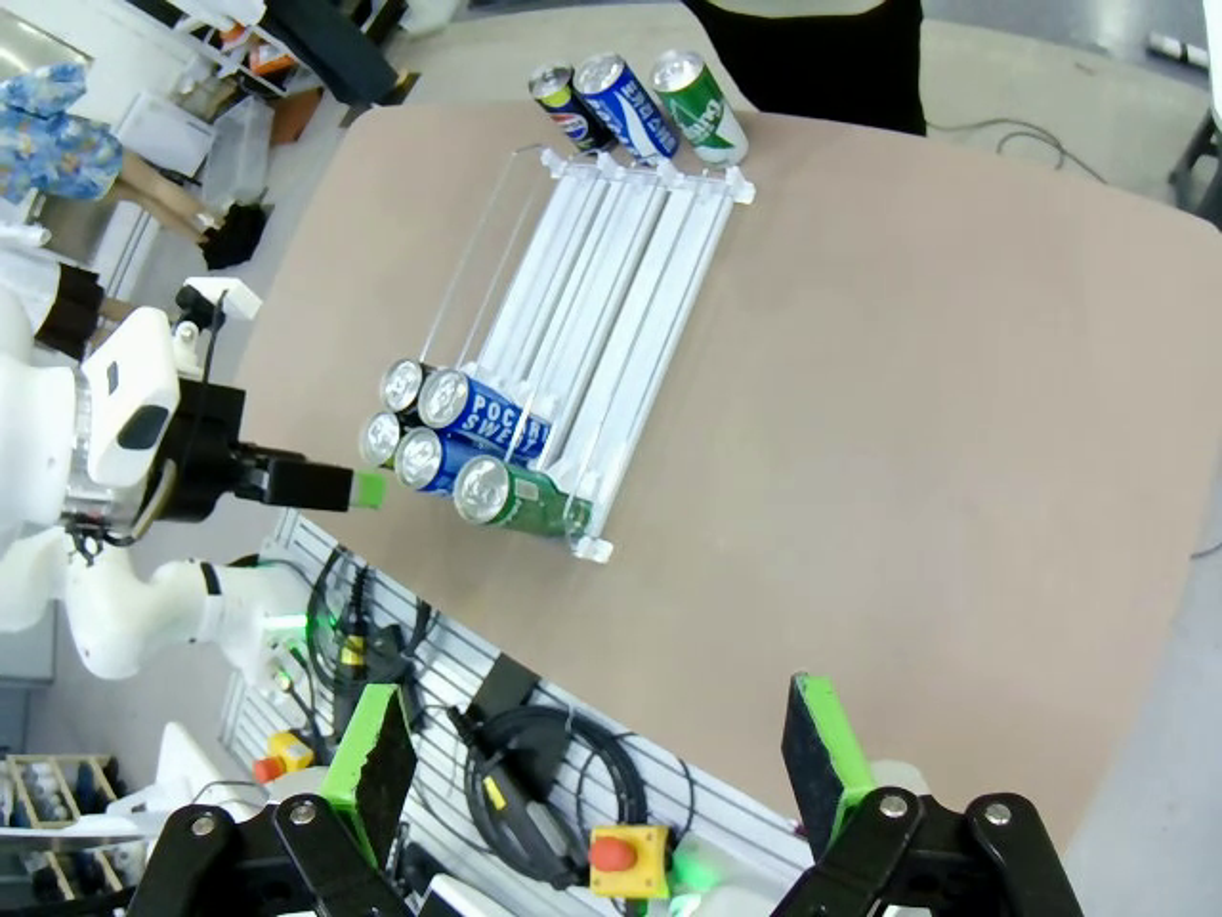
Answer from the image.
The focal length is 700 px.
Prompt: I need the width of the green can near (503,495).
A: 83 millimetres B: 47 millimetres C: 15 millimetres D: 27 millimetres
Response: B

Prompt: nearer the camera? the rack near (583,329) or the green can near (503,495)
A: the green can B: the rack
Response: A

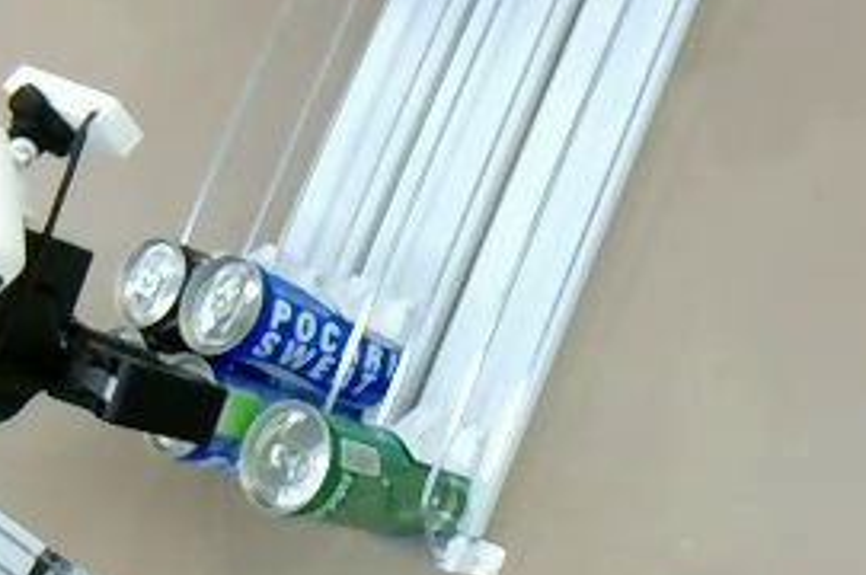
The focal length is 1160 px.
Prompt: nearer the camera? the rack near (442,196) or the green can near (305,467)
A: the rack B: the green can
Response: B

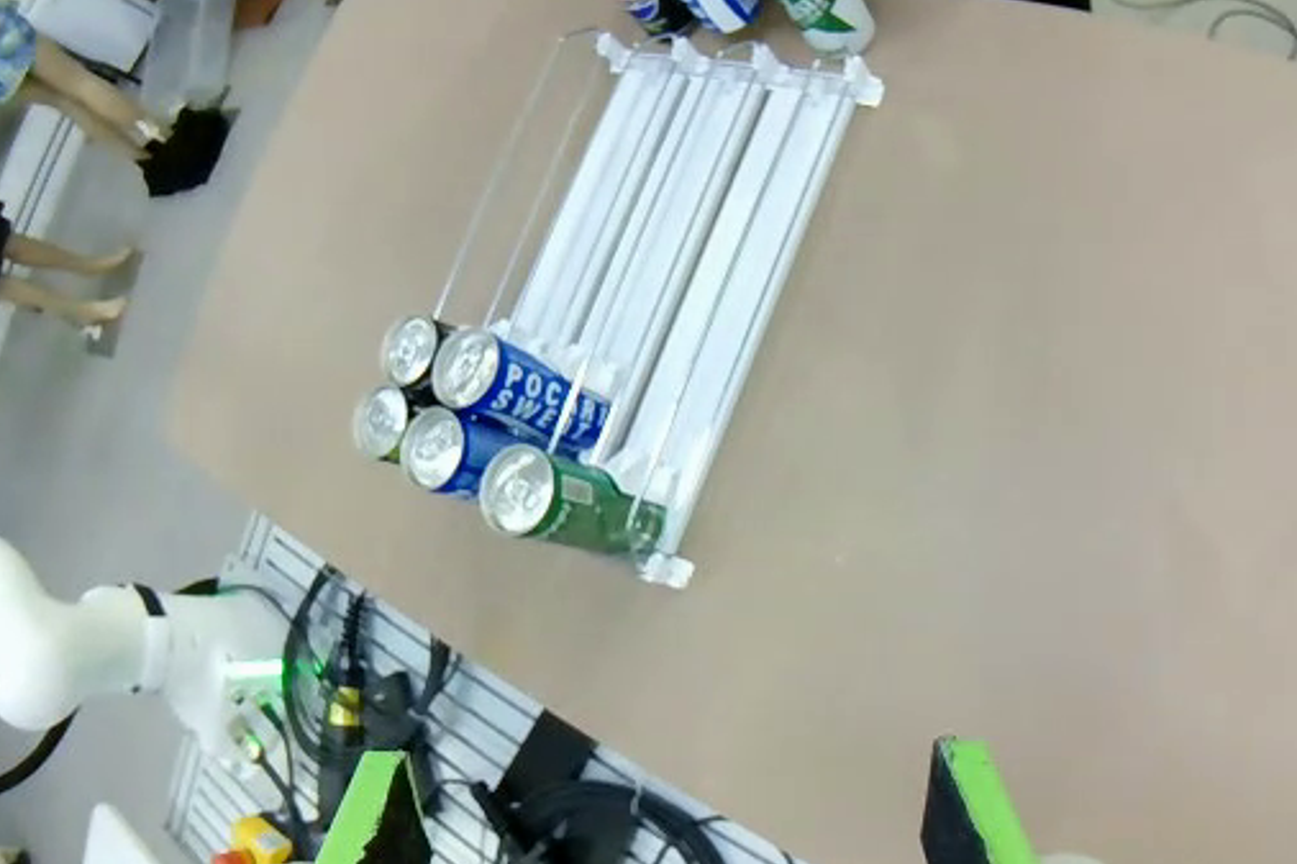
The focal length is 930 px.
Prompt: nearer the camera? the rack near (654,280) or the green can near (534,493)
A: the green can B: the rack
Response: A

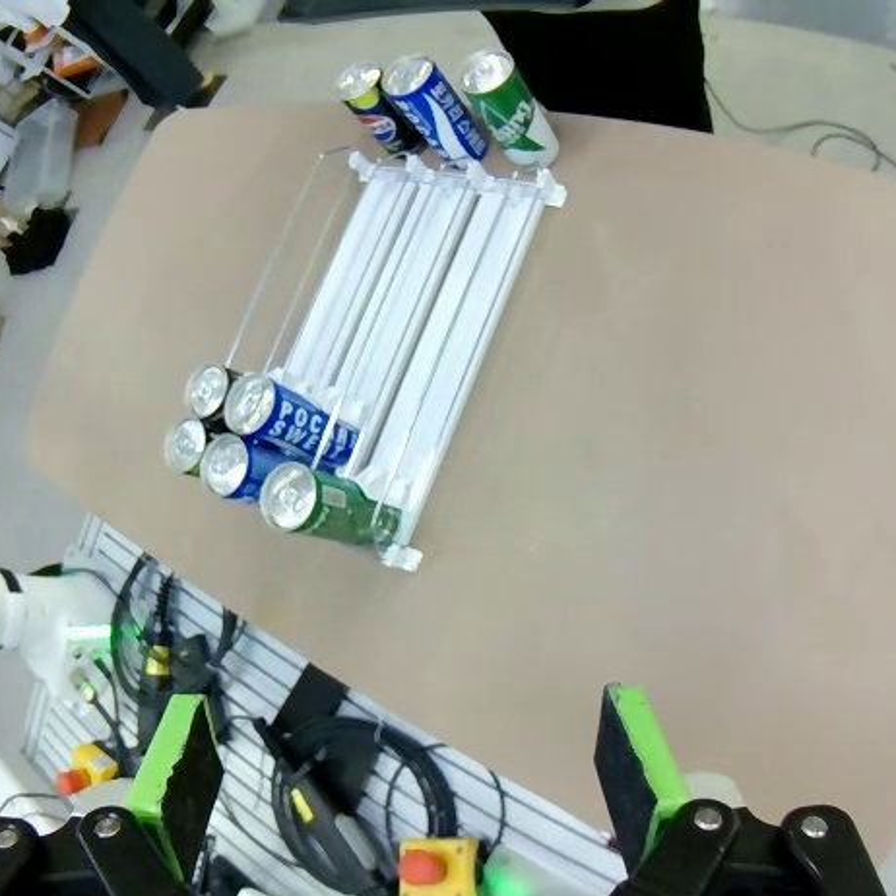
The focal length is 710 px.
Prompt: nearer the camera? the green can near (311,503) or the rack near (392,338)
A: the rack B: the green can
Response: B

